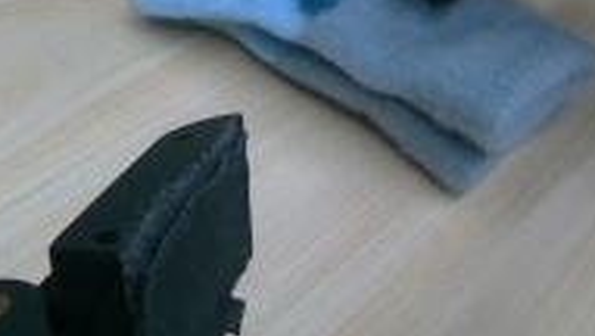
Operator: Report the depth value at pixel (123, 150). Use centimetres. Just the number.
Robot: 17.9
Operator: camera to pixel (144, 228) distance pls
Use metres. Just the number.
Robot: 0.073
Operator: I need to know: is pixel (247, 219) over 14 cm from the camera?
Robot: no
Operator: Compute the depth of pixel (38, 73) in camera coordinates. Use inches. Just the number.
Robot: 7.5
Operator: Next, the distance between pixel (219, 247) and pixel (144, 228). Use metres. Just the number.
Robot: 0.020
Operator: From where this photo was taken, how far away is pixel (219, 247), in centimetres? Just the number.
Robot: 9.2
